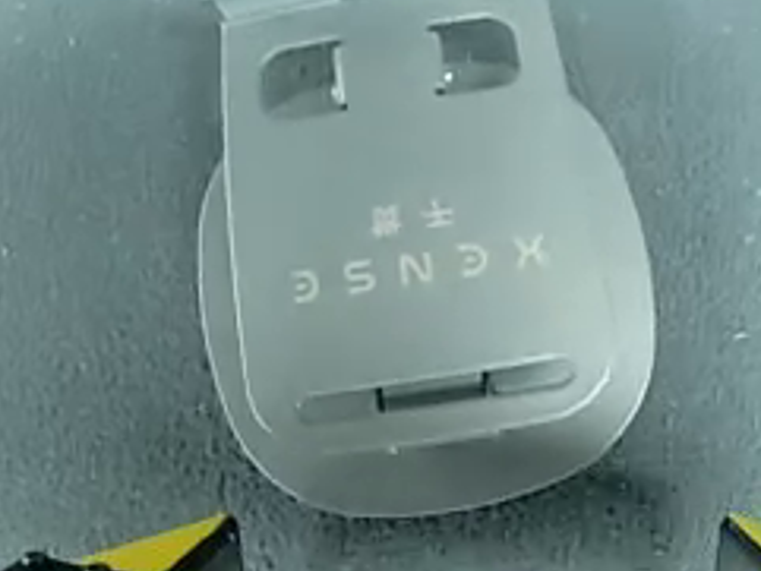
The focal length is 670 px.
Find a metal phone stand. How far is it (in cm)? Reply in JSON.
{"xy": [424, 263], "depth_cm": 10.4}
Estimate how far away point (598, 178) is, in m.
0.128
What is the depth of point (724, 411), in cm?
12.5
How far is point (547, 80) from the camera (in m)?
0.108
